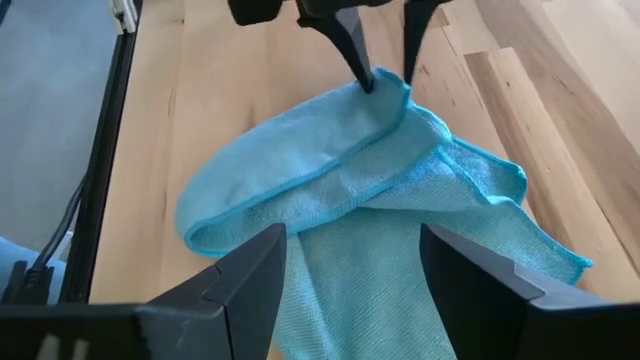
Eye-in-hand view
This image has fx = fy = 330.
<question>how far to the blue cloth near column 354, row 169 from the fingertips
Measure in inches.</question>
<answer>About 5.1 inches</answer>
